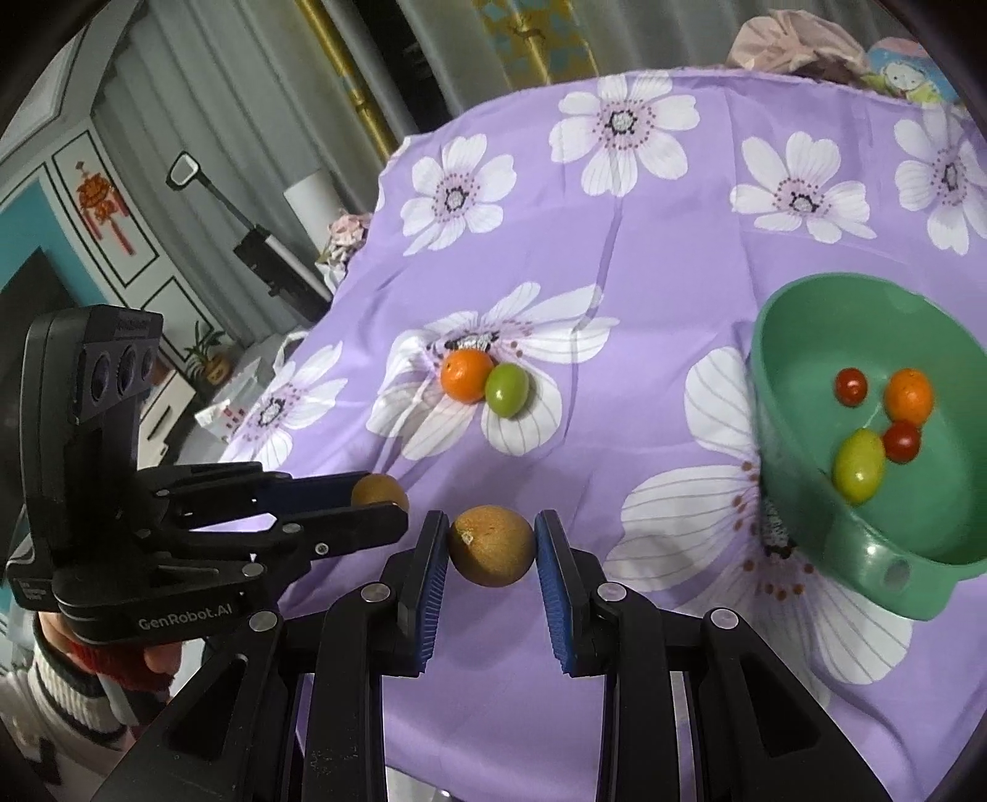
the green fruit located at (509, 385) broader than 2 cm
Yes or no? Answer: Yes
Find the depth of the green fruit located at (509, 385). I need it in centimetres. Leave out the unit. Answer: 28.3
